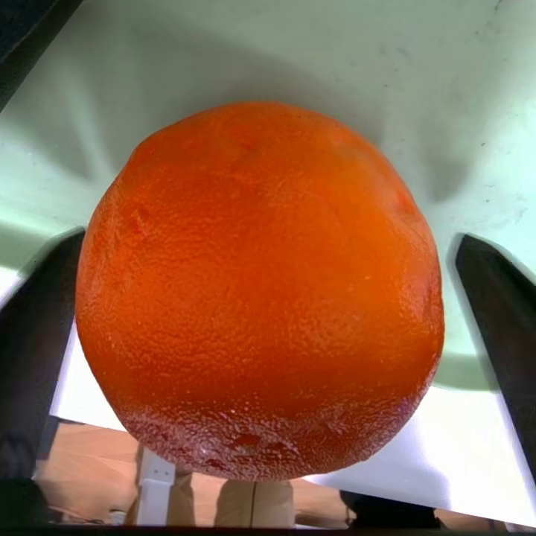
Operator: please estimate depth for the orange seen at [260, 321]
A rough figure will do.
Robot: 7 cm
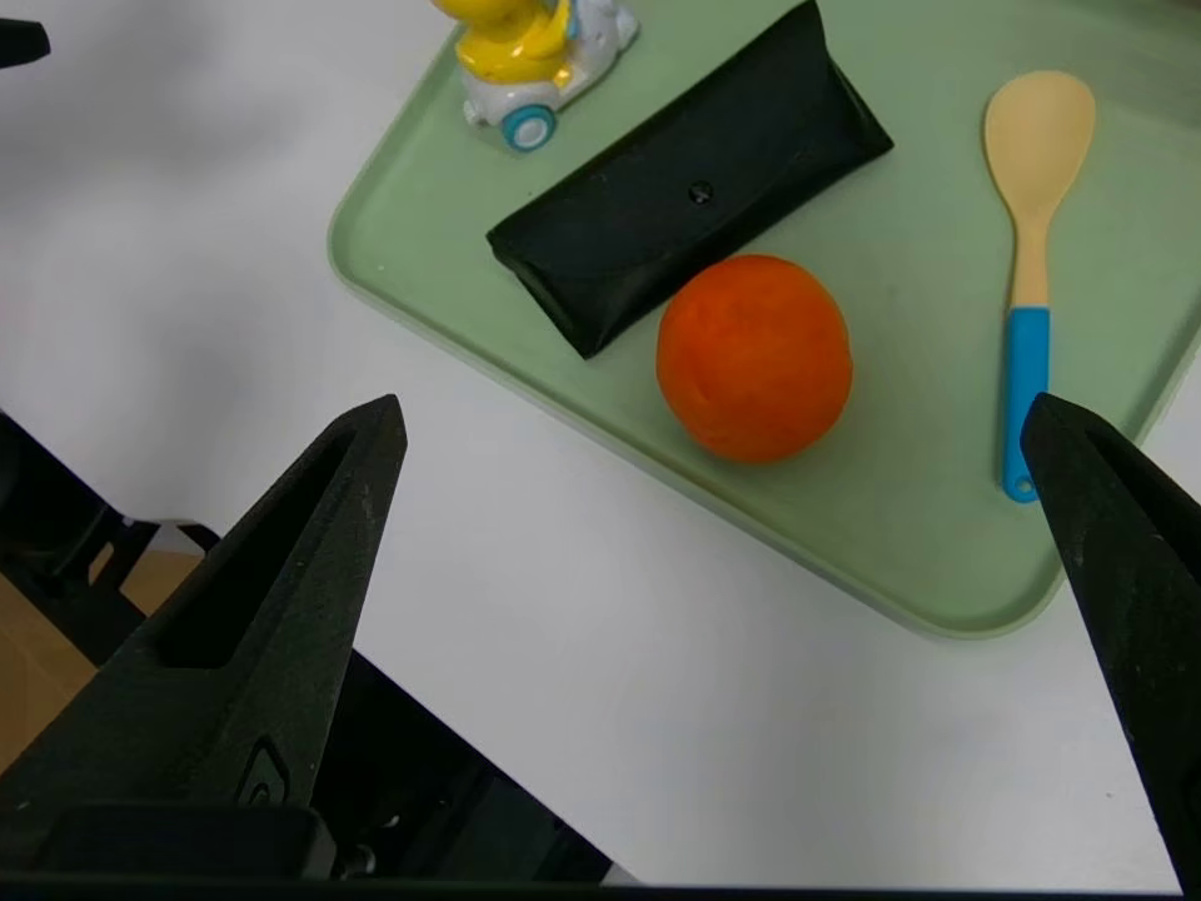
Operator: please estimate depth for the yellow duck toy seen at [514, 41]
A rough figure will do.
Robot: 36 cm
